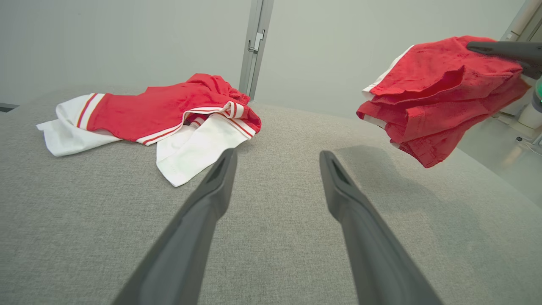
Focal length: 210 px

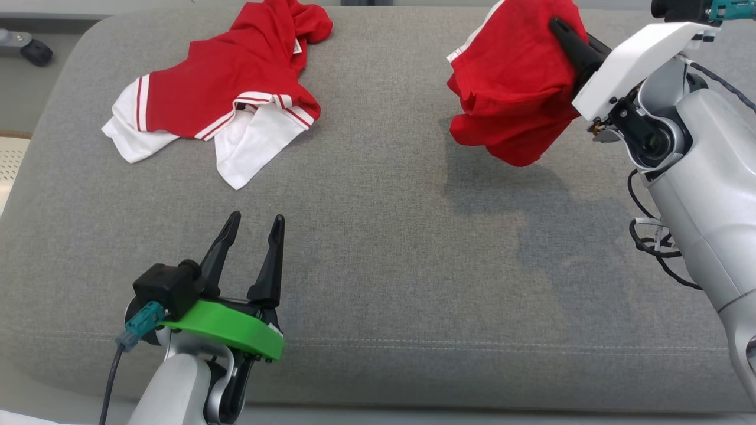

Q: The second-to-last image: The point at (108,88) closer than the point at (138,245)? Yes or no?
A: no
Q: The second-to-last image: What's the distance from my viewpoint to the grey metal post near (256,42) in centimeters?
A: ~67.2cm
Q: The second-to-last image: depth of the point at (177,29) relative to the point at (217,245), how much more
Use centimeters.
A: ~42.2cm
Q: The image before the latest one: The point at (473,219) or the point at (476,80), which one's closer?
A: the point at (476,80)
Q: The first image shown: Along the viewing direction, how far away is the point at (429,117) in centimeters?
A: ~23.1cm
